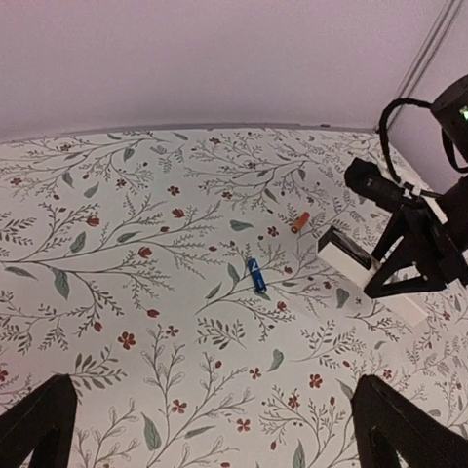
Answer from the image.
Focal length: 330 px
### The orange-red battery at (304, 218), left of the hand or right of it?
Right.

### How much reach is still needed along the approach axis to get level with the blue battery at (252, 263)?
26.9 cm.

### What's the lateral misalignment of the blue battery at (252, 263) relative to the jaws?
4.3 cm to the right.

